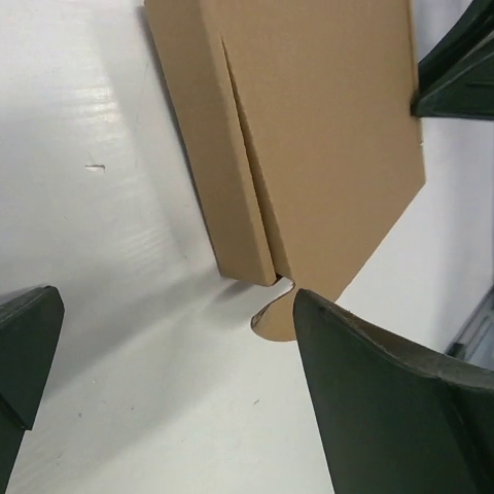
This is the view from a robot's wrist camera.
If we only count the gripper's forward direction, how far is the cardboard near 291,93 from the fingertips in inches? Digits only.
Answer: 3.4
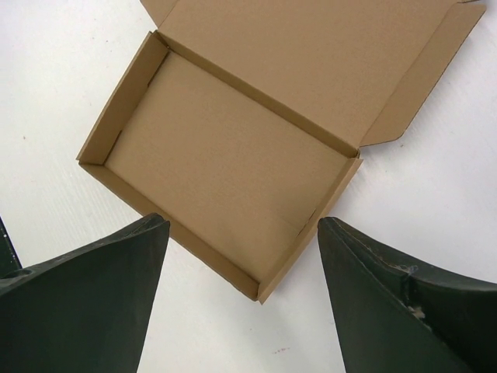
If we only count the gripper's forward direction, how far is the cardboard near 235,122 from the fingertips in inches? Digits only.
Answer: 5.1
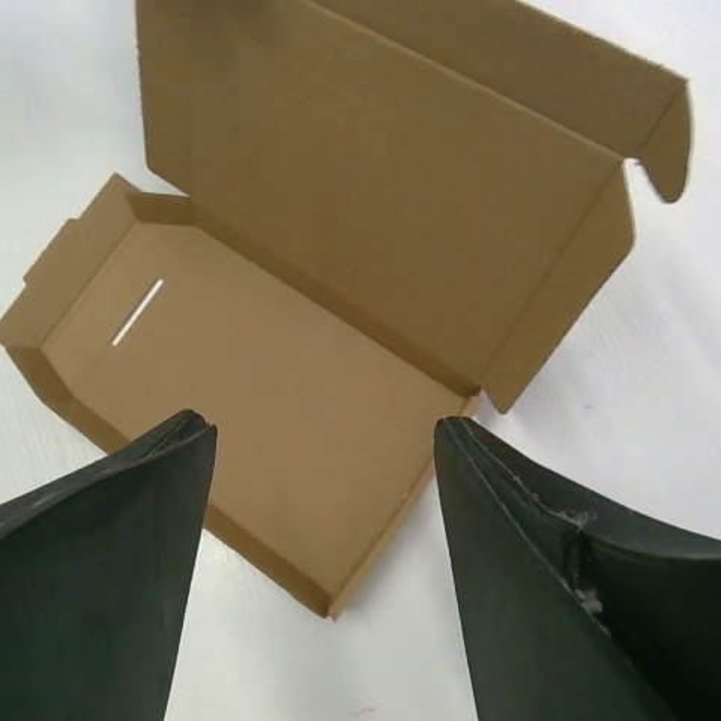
If we only count the gripper's forward direction, how far is the cardboard near 403,217 from the fingertips in inches? Digits only.
Answer: 5.4
